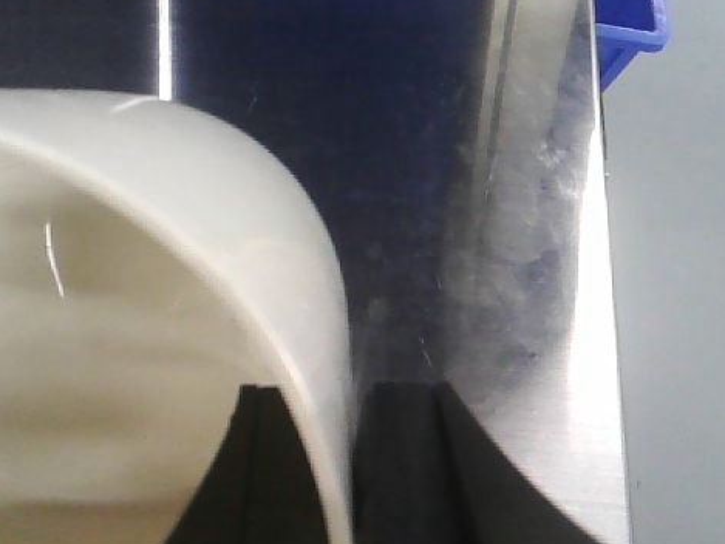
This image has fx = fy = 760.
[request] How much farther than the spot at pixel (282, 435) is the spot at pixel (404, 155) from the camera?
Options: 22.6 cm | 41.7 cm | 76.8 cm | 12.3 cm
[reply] 22.6 cm
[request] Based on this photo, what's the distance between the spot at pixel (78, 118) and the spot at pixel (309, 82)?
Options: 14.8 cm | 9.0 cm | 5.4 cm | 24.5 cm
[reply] 24.5 cm
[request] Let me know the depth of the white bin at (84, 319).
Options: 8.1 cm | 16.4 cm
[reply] 16.4 cm
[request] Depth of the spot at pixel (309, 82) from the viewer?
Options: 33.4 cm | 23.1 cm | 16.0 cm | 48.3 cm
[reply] 33.4 cm
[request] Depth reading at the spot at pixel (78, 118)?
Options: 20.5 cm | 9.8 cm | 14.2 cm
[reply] 9.8 cm
